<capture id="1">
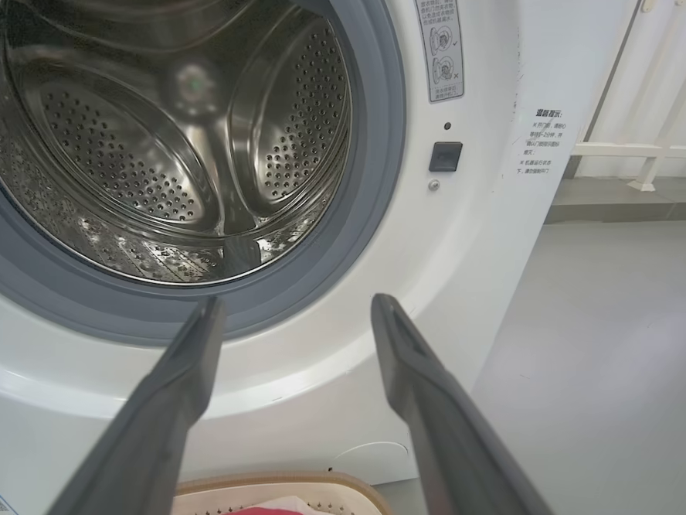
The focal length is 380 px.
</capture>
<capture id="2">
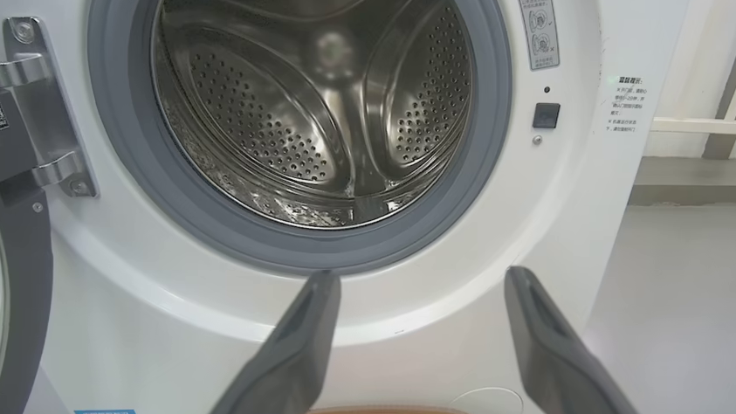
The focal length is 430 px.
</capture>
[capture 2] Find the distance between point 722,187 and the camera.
118.4cm
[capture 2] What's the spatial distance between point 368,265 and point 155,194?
20.1cm
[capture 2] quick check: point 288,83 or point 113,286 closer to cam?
point 113,286
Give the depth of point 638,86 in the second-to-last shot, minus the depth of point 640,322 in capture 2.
51.3cm
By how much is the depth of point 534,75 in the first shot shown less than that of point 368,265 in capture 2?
18.1cm
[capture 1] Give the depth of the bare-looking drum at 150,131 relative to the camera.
49.4cm
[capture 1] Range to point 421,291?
34.3cm
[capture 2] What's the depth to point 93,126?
36.2cm
